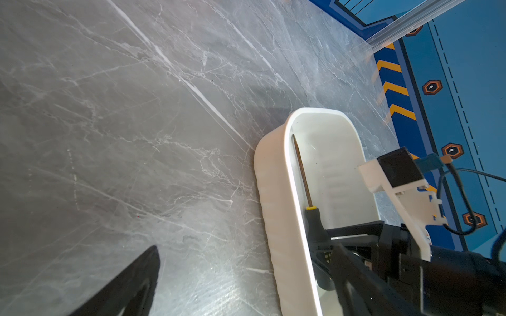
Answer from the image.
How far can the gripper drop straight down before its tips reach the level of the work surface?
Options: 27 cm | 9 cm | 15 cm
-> 9 cm
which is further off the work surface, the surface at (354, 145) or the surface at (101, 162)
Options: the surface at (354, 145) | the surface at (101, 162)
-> the surface at (354, 145)
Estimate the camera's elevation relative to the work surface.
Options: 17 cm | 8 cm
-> 17 cm
